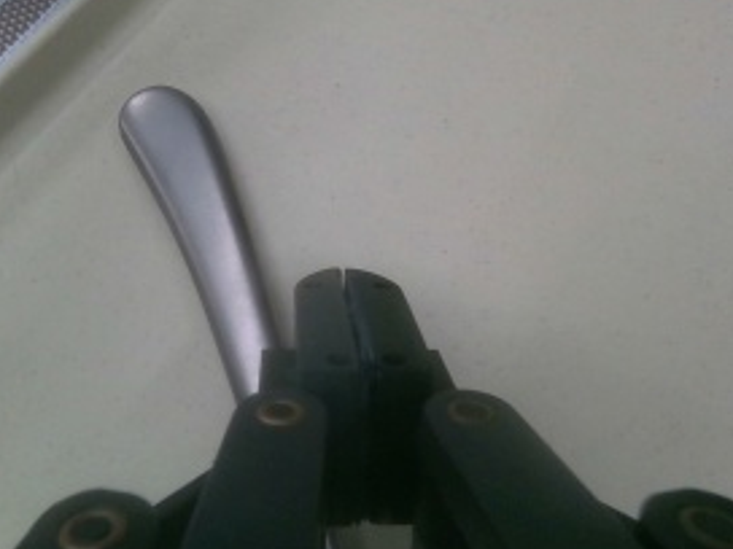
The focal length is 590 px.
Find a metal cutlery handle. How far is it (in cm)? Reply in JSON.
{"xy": [192, 187], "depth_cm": 12.6}
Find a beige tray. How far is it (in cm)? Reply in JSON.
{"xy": [588, 162], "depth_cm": 12.4}
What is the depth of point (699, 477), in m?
0.106
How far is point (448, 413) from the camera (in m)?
0.071
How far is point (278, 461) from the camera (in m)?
0.062
